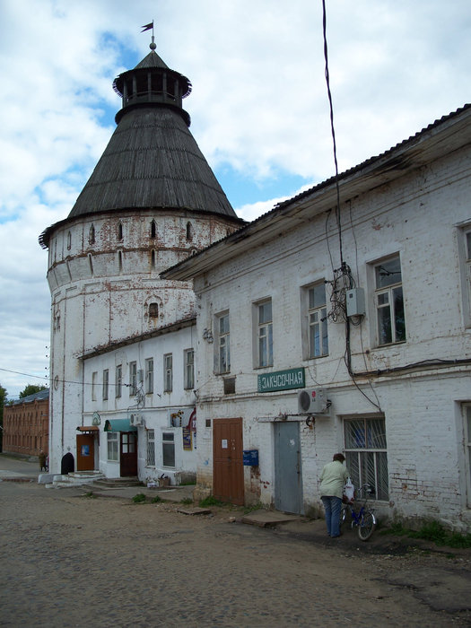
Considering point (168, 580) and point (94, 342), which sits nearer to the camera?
point (168, 580)

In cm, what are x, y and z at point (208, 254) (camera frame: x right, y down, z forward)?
(-68, -152, 1614)

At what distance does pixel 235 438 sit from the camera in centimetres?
1563

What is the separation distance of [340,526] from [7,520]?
8.19 meters

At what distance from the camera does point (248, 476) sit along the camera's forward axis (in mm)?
14961

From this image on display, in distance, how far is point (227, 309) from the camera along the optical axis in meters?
16.5

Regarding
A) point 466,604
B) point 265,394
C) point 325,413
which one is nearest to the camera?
point 466,604

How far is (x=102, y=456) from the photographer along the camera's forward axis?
30000 mm

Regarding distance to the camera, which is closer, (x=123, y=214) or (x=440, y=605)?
(x=440, y=605)

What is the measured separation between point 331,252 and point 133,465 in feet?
56.9

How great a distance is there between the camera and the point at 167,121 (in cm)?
3844

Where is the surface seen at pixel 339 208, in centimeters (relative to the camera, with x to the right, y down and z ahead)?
(199, -202, 1215)

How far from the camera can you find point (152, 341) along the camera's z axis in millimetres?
25188

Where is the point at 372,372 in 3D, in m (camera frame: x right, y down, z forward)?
(2.41, 1.03, 11.16)

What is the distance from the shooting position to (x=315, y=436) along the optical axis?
501 inches

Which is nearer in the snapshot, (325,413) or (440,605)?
(440,605)

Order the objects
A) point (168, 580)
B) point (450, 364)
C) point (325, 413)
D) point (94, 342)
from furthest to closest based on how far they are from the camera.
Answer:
point (94, 342) → point (325, 413) → point (450, 364) → point (168, 580)

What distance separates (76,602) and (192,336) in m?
15.2

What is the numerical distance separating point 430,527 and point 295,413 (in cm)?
440

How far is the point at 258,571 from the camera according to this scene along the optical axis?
8.34m

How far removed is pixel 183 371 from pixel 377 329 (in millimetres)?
12110

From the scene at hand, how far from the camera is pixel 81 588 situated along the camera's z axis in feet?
24.6

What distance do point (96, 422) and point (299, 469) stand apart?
1926cm
